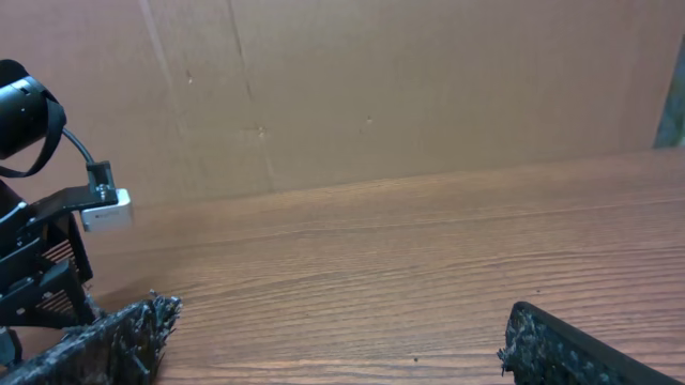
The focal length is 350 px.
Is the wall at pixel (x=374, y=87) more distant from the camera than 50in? No
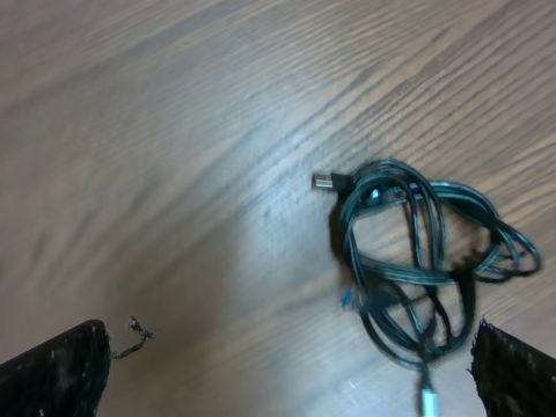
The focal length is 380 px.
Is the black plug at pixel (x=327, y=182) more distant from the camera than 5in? Yes
